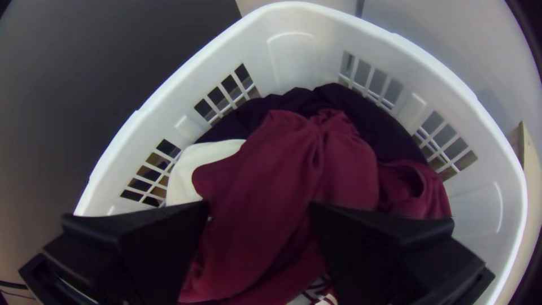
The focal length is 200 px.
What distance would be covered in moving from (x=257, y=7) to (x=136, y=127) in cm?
71.6

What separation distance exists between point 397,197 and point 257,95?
0.698ft

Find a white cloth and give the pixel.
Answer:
(189, 171)

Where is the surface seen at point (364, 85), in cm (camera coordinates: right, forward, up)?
(12.7, 19.6, 8.4)

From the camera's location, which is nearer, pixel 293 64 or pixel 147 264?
pixel 147 264

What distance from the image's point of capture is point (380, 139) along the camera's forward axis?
7.43 inches

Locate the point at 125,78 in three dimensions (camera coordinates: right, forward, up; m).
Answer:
(-0.464, 0.529, 0.272)

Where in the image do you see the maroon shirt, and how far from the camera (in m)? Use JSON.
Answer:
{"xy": [271, 164], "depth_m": 0.135}

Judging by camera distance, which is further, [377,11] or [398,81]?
[377,11]

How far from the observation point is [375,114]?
0.647ft

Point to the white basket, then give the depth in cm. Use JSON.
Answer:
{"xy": [290, 62], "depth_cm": 24.0}

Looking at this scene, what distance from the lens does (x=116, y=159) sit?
17.4 centimetres

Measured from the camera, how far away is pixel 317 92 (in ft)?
0.770

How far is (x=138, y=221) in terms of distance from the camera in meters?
0.058

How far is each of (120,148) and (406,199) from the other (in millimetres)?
278

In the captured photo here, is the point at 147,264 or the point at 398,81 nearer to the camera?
the point at 147,264

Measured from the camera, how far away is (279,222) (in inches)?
4.62

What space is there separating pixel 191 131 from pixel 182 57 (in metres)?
0.592

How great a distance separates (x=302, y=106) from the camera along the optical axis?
0.766ft

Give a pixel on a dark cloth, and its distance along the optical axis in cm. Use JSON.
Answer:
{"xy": [389, 130], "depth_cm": 18.6}

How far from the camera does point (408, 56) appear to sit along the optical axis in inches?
4.83
